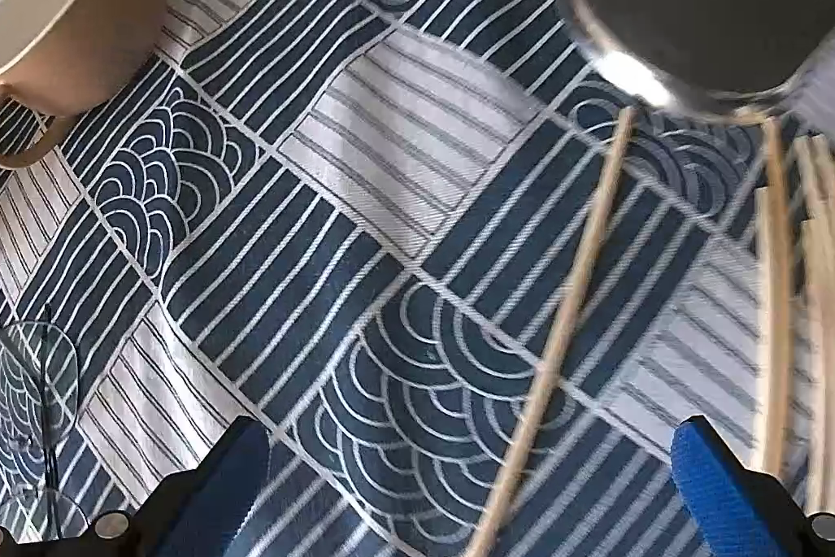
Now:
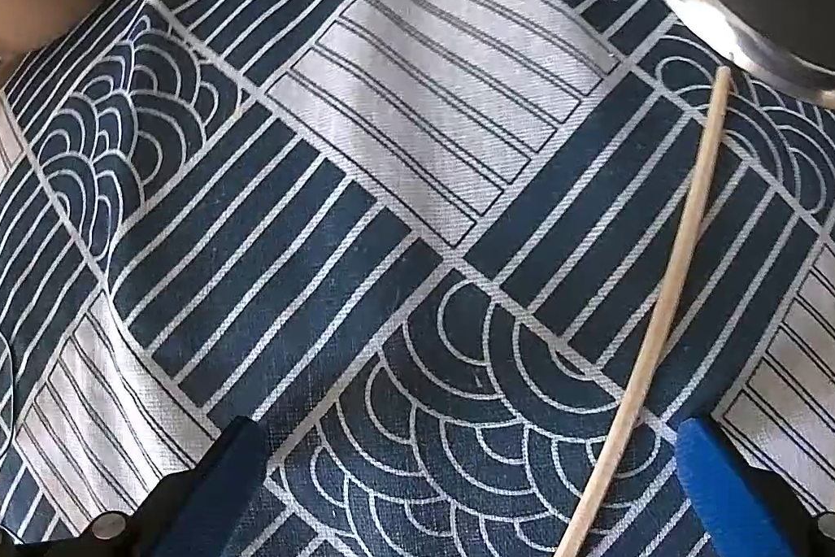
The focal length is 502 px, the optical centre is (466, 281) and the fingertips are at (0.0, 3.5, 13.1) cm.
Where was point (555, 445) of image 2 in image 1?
[490, 402]
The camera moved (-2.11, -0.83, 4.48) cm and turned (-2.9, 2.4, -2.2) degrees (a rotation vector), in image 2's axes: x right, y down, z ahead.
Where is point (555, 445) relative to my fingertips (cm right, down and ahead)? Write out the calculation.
In image 1: (490, 402)
Lens distortion: small
Without the rotation = (490, 402) rotated by (2.9, -2.4, 2.2) degrees = (465, 376)
Parallax in x = 465 - 555 = -90 px
Pixels from centre = 465 - 466 = -1 px
Depth = (focal length * move right - pixels from centre * move ahead) / parallax = (502 * (-2.11) - (-1) * 4.48) / (-90) = (-1059.22 - (-4.48)) / (-90) = -1054.74 / (-90) = 11.7 cm
Right of the camera: about 2.2 cm
Down from the camera: about 4.0 cm
From the fingertips = (right, down, depth) - fingertips = (2.2, 4.0, 11.7) - (0.0, 3.5, 13.1) = (2.2, 0.5, -1.4) cm
Would closing now pinch that exact spot? maybe
